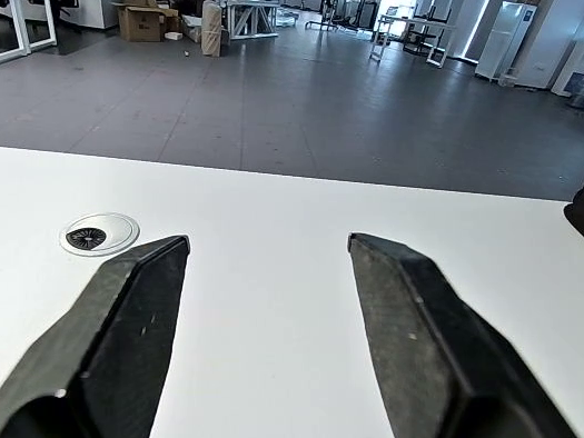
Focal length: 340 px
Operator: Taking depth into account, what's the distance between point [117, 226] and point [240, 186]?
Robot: about 13.8 cm
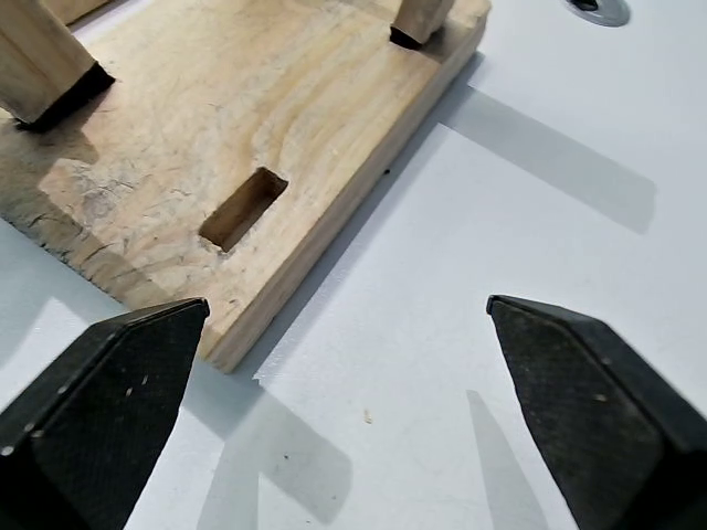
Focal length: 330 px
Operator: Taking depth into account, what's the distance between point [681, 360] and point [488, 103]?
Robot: about 15.4 cm
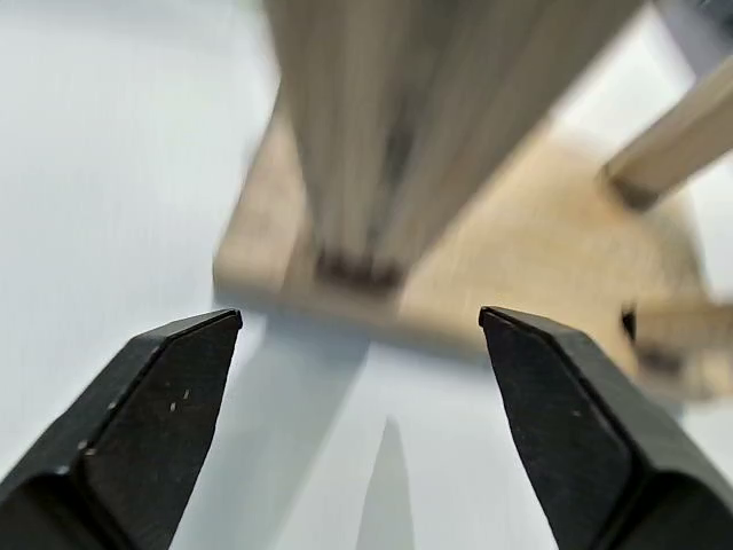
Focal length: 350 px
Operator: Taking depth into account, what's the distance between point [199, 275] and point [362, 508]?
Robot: about 10.2 cm
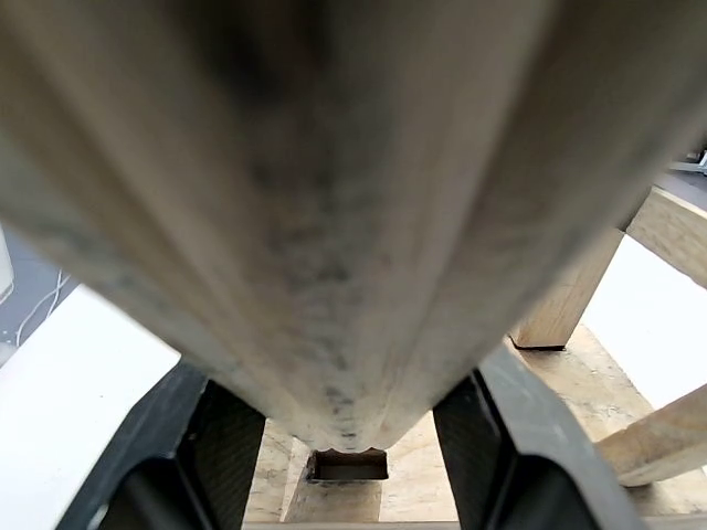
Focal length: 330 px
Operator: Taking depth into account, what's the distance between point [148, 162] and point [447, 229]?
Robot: about 3.3 cm
